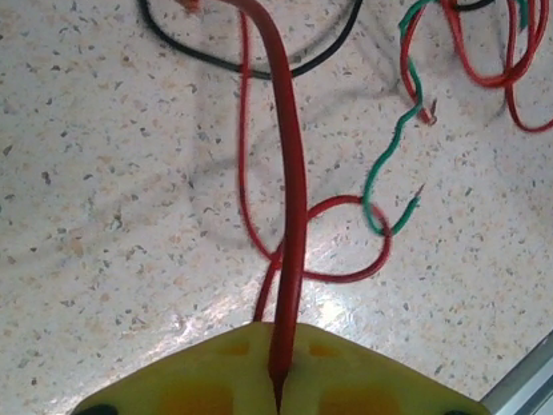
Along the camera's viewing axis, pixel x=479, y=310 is 26.1 centimeters out.
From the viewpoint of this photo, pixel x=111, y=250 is 17.7 centimeters away.
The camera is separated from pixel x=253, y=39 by 19.5 centimeters.
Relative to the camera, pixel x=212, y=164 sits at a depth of 19.1 centimeters.
